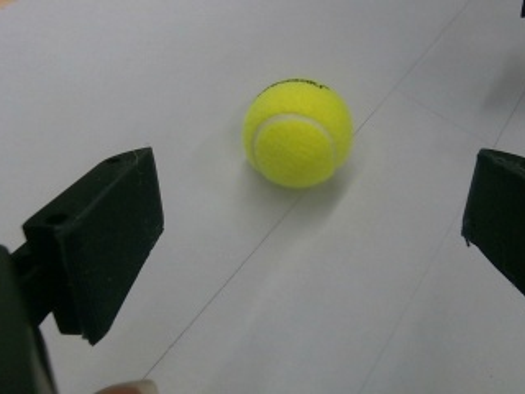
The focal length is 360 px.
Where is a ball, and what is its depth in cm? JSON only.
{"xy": [297, 132], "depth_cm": 19.2}
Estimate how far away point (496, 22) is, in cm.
37.4
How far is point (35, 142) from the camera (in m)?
0.23
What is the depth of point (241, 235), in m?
0.22
